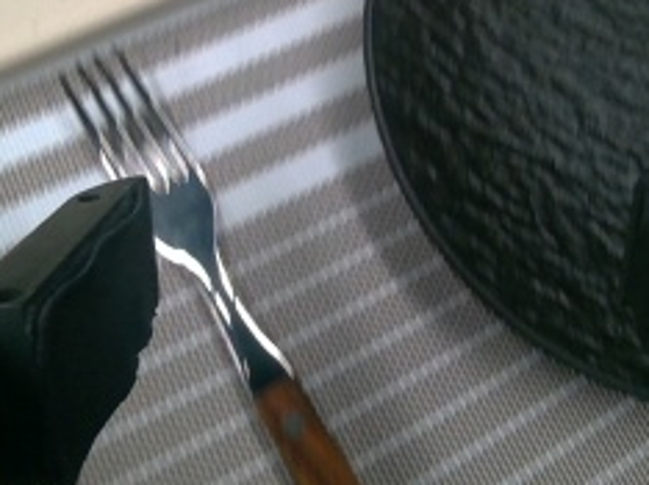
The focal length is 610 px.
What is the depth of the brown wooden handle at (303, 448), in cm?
16.4
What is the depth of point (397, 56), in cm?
17.6
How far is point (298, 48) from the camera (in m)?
0.196
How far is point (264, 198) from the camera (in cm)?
18.3
